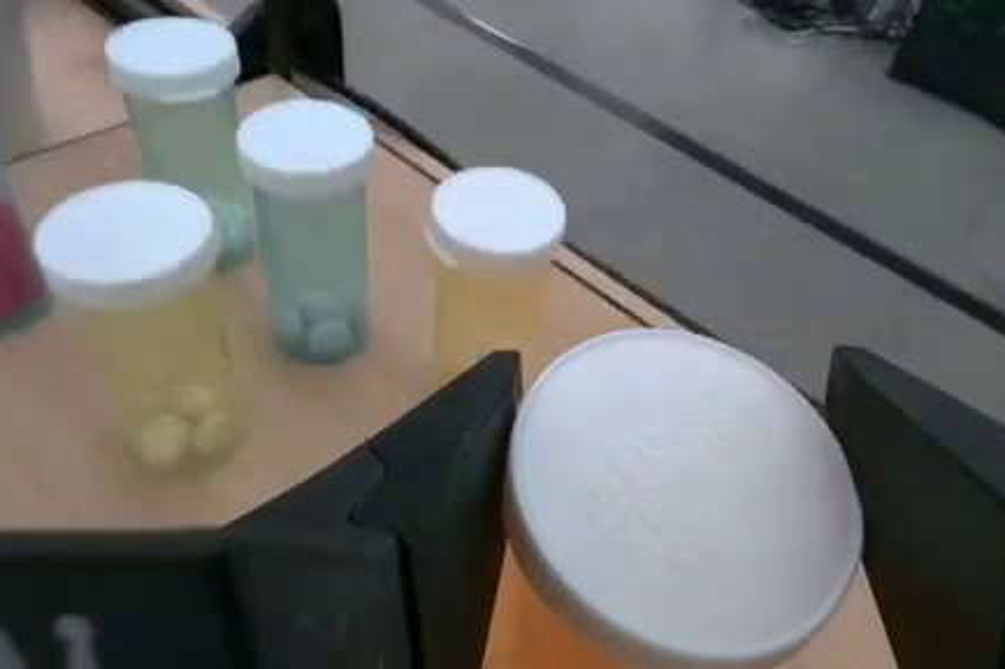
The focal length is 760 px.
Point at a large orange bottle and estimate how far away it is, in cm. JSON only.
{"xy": [671, 516], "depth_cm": 8.8}
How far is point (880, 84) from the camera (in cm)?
246.0
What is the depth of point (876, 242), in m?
1.79
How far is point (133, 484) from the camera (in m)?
0.16
